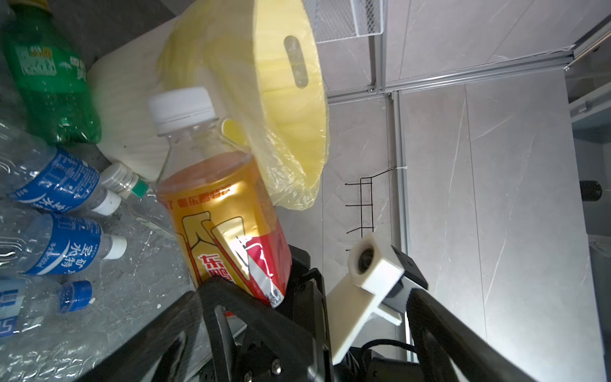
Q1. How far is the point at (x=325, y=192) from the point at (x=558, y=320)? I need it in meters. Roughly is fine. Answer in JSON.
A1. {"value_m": 0.75}

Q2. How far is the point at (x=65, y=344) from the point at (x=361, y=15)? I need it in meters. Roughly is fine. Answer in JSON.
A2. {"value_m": 0.65}

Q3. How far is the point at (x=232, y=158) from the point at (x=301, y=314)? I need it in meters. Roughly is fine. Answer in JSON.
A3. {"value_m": 0.12}

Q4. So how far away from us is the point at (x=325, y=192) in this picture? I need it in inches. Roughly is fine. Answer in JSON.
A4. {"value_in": 34}

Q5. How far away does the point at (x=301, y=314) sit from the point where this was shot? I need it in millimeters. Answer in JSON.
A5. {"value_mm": 160}

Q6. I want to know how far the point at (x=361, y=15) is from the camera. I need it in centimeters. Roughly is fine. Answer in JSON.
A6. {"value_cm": 39}

